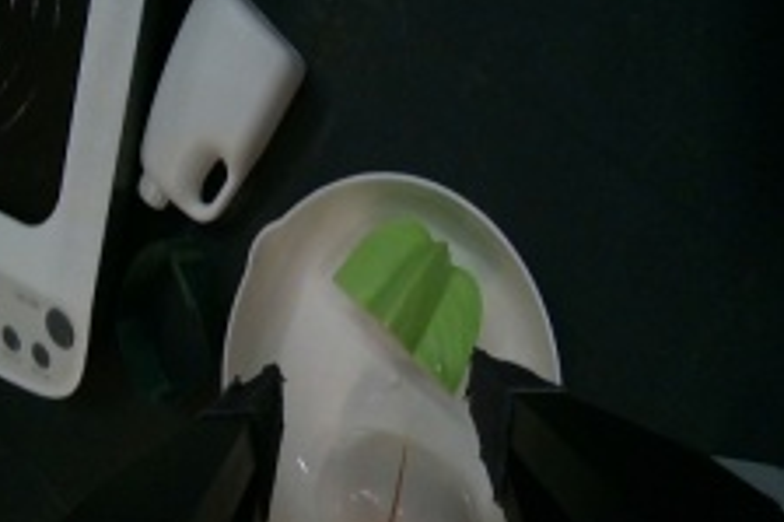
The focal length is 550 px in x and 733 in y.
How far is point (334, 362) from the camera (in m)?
0.216
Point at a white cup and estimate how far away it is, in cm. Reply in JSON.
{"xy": [211, 92], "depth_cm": 19.7}
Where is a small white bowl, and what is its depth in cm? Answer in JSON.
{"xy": [302, 296], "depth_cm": 21.4}
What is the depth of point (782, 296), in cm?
18.0
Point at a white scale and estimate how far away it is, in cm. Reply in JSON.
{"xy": [22, 120], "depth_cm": 20.8}
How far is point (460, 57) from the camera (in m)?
0.199
